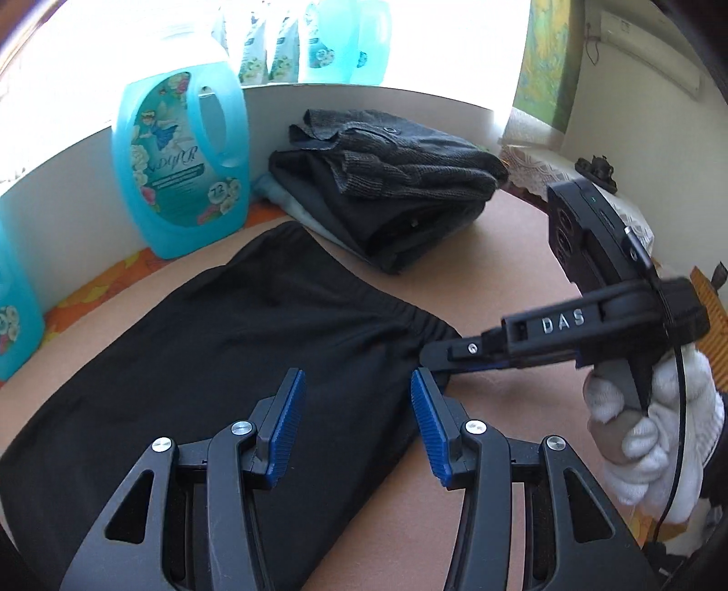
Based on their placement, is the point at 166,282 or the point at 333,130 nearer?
the point at 166,282

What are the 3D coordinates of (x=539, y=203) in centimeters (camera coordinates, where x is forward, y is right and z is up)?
(86.2, 69.1, 36.4)

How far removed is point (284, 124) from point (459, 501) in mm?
469

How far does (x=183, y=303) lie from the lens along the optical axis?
0.696 feet

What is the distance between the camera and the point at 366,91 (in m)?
0.394

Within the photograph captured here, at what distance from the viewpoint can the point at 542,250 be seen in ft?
1.243

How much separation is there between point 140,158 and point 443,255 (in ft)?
1.174

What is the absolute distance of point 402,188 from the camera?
23.5cm

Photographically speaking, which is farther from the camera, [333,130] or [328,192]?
[333,130]

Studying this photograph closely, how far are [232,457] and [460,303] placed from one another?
24.9 cm

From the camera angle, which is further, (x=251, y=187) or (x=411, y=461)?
(x=251, y=187)

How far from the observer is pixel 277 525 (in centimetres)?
10.6

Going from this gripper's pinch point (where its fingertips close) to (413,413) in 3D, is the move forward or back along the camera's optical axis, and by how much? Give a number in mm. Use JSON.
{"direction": "forward", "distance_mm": 38}

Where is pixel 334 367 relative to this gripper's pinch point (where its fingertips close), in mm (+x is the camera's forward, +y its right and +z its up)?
(54, -16, -11)

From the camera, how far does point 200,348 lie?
0.629 ft

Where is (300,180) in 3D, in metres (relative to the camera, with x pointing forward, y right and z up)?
(0.320, -0.071, 0.146)

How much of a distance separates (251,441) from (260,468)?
11 mm

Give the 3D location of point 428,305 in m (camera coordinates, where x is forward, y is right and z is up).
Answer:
(0.260, 0.067, -0.006)

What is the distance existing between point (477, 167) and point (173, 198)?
1.100 ft

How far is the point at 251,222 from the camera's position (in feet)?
1.138

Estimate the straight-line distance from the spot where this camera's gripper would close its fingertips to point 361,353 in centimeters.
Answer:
6.3

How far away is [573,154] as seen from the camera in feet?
3.745

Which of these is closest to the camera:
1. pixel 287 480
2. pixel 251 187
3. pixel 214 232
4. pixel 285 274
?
pixel 287 480

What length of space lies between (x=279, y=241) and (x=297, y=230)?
0.021m

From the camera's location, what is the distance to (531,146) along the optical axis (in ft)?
2.893

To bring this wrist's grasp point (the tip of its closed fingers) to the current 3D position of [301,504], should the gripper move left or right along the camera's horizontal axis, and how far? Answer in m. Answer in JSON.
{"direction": "left", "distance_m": 0.030}

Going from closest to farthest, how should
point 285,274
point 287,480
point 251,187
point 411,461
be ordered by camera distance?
point 287,480 < point 411,461 < point 285,274 < point 251,187
